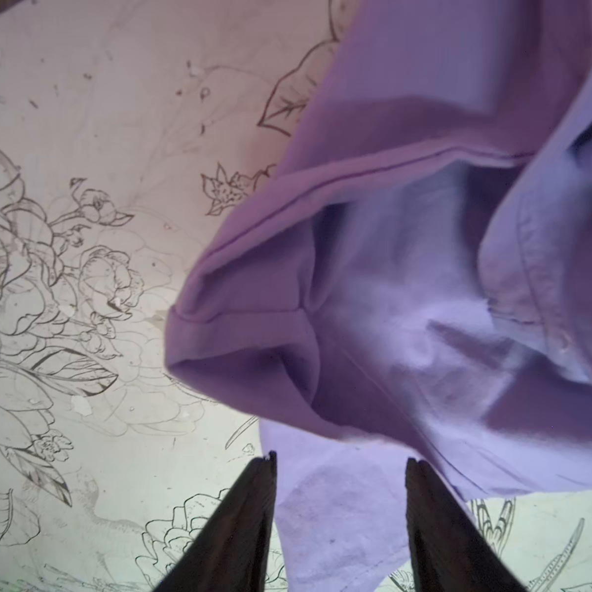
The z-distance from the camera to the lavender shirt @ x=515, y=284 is 110 mm.
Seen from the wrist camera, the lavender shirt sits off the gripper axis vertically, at 40 mm up.
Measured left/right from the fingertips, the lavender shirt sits 58 mm to the right.
